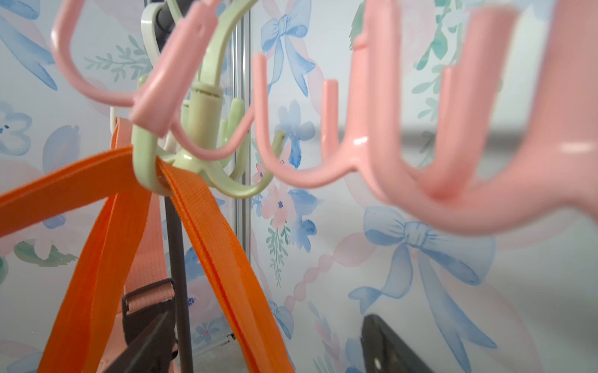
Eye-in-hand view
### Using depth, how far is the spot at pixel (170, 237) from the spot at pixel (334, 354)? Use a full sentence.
The estimated distance from the spot at pixel (334, 354) to the spot at pixel (170, 237) is 33.6 centimetres.

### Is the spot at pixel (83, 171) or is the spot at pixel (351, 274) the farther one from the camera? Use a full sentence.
Of the spot at pixel (83, 171) and the spot at pixel (351, 274), the one farther from the camera is the spot at pixel (351, 274).

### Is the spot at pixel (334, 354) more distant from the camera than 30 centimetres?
Yes

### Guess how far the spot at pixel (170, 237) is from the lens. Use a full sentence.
The estimated depth of the spot at pixel (170, 237) from the camera is 28.0 centimetres.

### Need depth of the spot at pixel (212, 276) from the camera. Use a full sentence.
Relative to the camera, the spot at pixel (212, 276) sits at a depth of 10.0 centimetres.

